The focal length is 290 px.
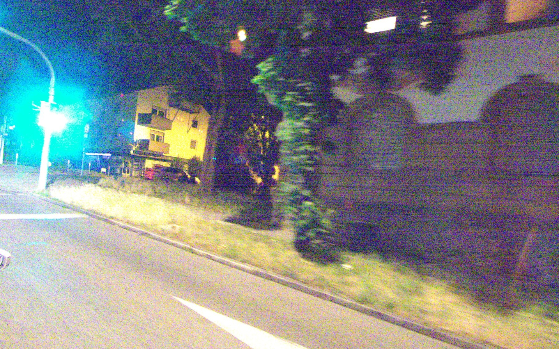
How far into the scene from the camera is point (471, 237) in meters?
6.26

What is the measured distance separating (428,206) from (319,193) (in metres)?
3.02

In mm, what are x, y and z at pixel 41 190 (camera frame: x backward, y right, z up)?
(-10234, -8535, -290)

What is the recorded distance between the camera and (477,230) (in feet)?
20.4

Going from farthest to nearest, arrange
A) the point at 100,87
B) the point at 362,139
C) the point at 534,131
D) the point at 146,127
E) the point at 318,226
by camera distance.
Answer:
the point at 100,87, the point at 146,127, the point at 362,139, the point at 534,131, the point at 318,226

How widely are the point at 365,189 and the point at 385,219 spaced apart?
0.90 metres

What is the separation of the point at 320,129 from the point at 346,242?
348 cm

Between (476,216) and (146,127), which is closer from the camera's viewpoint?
(476,216)

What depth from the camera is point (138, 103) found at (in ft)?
102

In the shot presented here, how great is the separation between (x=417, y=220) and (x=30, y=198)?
1121cm

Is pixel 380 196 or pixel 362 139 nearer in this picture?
pixel 380 196

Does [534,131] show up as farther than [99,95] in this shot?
No

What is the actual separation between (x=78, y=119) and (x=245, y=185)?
28.5 meters

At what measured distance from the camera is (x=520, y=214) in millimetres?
5928

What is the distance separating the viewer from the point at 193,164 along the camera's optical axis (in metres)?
34.0

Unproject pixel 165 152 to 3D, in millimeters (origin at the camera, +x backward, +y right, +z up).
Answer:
(-32788, -13188, 3311)

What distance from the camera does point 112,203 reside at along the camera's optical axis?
26.3ft

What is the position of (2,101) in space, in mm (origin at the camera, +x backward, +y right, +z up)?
(-22290, -21622, 6054)

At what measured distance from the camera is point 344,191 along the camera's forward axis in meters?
7.83

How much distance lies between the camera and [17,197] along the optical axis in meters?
8.65

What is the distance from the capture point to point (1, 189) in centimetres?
1004

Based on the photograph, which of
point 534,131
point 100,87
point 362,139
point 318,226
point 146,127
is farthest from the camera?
point 100,87

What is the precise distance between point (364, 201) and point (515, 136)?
346cm
